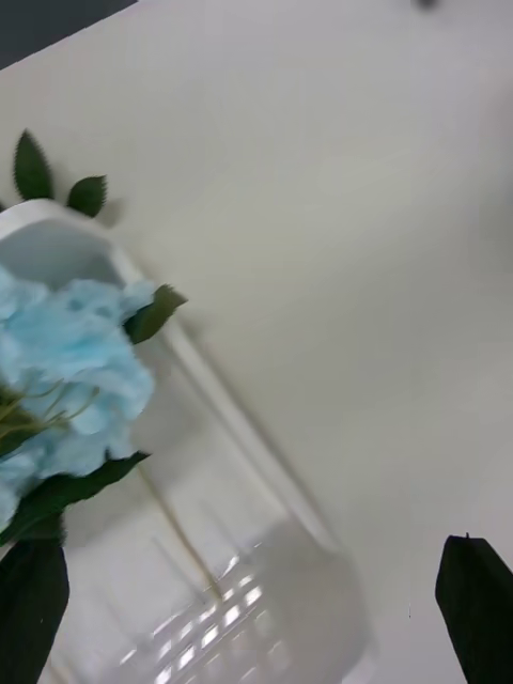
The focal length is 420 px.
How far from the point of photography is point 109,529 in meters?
0.34

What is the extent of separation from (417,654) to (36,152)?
577mm

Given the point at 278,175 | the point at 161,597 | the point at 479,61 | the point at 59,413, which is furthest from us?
the point at 479,61

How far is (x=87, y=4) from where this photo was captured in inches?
14.82

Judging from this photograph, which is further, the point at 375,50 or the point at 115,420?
the point at 375,50

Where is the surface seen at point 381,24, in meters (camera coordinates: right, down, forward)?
(0.135, -0.338, 0.440)

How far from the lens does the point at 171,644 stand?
1.145ft

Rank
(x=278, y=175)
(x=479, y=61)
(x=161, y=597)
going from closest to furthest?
(x=161, y=597), (x=278, y=175), (x=479, y=61)

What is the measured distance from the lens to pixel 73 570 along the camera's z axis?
33.7 centimetres

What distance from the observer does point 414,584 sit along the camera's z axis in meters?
0.41

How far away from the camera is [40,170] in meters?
0.34

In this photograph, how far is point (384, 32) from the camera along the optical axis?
44.0 centimetres

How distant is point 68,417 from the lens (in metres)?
0.24

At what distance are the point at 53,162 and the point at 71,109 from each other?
0.05 meters

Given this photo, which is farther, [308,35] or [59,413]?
[308,35]

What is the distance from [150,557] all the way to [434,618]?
0.947 ft

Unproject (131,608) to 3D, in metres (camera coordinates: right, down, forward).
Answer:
(-0.101, 0.222, 0.345)

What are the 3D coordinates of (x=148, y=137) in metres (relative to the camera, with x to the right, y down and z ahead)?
(-0.097, -0.188, 0.381)

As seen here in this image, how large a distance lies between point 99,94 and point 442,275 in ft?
1.23

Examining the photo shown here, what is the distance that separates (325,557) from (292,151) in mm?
391

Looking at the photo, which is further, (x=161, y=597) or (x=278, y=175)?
(x=278, y=175)

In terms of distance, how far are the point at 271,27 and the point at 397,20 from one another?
0.14 meters

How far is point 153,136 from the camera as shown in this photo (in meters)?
0.38
